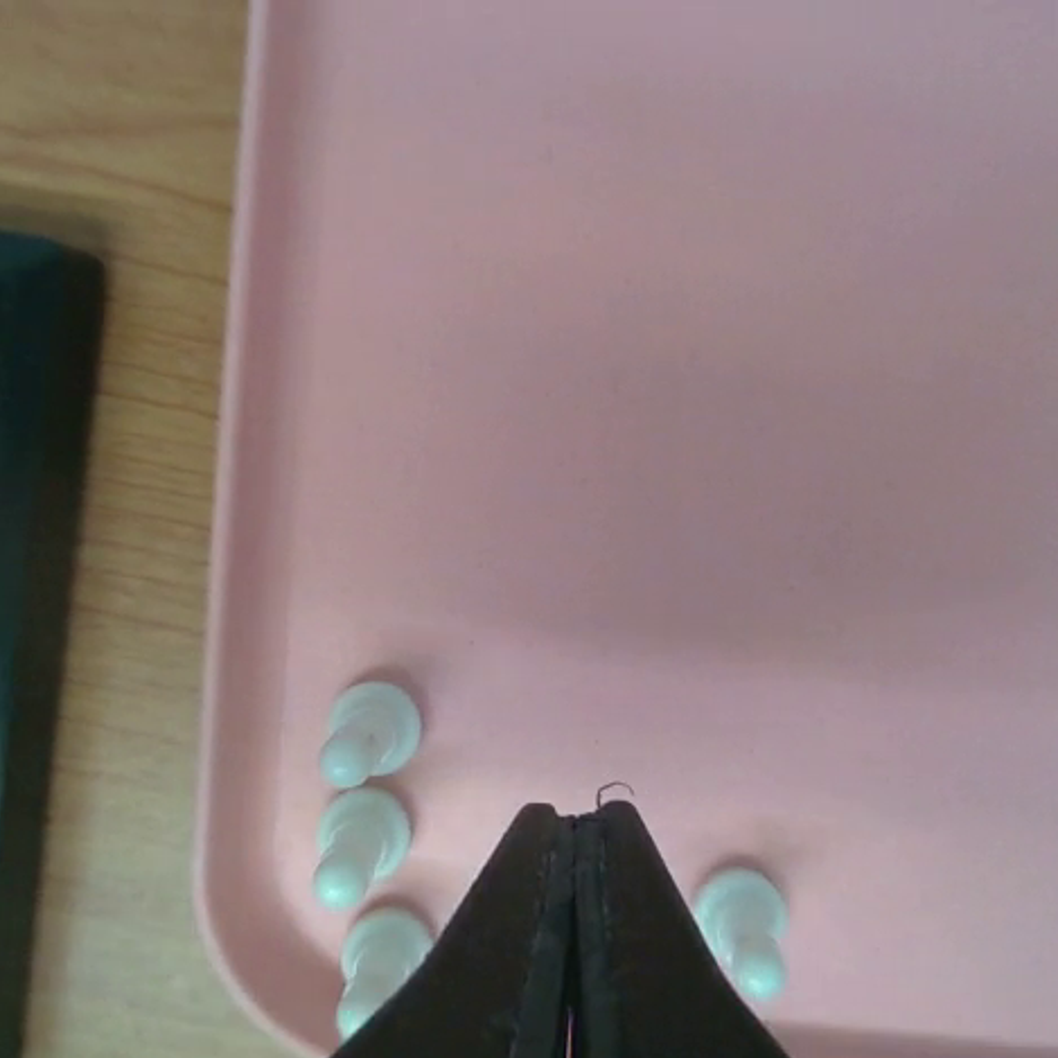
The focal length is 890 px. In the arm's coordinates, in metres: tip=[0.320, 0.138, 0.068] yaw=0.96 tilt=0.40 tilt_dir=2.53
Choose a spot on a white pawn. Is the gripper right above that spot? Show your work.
White pawn: pixel (741, 912)
Where the gripper would land: (586, 721)
Gap right in the picture ≈ 0.027 m
Gap up in the picture ≈ -0.034 m
Picture right, in the arm's axes = (cos(yaw), sin(yaw)) = (cos(0.96), sin(0.96)) = (0.574, 0.819)
Picture up, in the arm's axes = (-sin(yaw), cos(yaw)) = (-0.819, 0.574)
Move = gap right × picture right + gap up × picture up = 0.027 × (0.574, 0.819) + (-0.034) × (-0.819, 0.574) = (0.043, 0.003) m
Goal = tip + move = (0.320, 0.138) + (0.043, 0.003) = (0.363, 0.141) m
Length of the move = √(0.043² + 0.003²) = 0.043 m
Lined up (within 0.02 m)? 0.043 ≥ 0.02, so no
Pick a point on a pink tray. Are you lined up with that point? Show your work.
Pink tray: pixel (761, 395)
Where the gripper would land: (586, 721)
Gap right in the picture ≈ 0.029 m
Gap up in the picture ≈ 0.056 m
Picture right, in the arm's axes = (cos(yaw), sin(yaw)) = (cos(0.96), sin(0.96)) = (0.574, 0.819)
Picture up, in the arm's axes = (-sin(yaw), cos(yaw)) = (-0.819, 0.574)
Move = gap right × picture right + gap up × picture up = 0.029 × (0.574, 0.819) + 0.056 × (-0.819, 0.574) = (-0.029, 0.056) m
Goal = tip + move = (0.320, 0.138) + (-0.029, 0.056) = (0.291, 0.194) m
Length of the move = √((-0.029)² + 0.056²) = 0.063 m
Lined up (within 0.02 m)? 0.063 ≥ 0.02, so no
